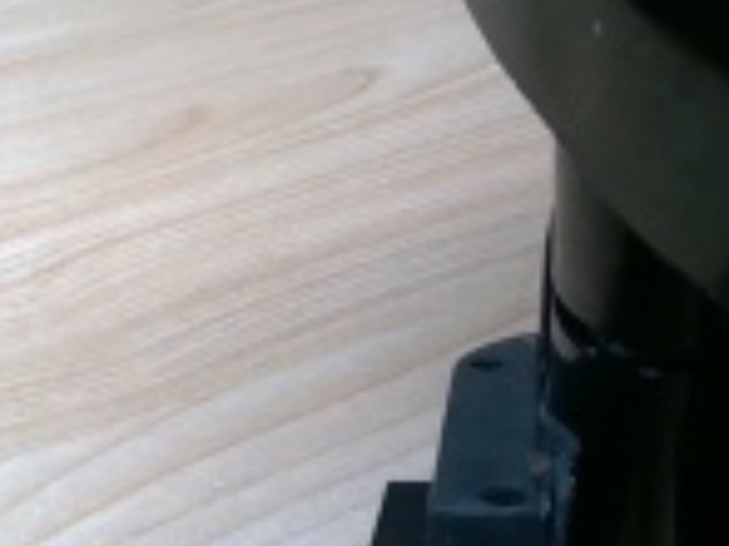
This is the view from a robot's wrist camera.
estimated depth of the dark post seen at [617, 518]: 9 centimeters
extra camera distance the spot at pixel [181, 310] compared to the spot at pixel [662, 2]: 15 centimeters
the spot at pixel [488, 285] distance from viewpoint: 20 centimeters
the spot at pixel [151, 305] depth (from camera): 21 centimeters
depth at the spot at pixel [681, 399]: 8 centimeters
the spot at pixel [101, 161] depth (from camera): 25 centimeters
